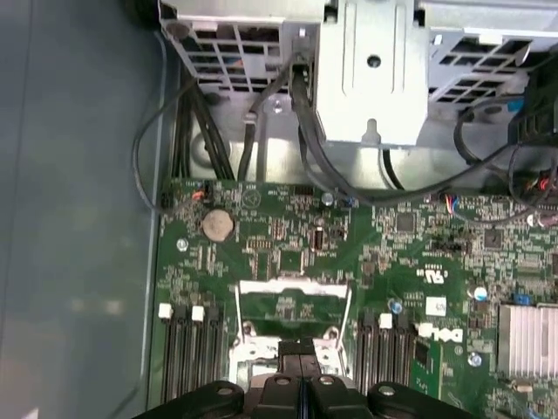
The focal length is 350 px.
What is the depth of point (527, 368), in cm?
21.1
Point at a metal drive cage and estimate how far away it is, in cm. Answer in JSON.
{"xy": [370, 71], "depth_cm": 14.9}
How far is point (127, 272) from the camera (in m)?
0.19
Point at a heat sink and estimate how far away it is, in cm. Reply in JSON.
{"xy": [527, 335], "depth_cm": 21.2}
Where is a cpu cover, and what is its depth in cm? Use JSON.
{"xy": [296, 285], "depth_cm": 22.7}
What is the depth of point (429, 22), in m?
0.15
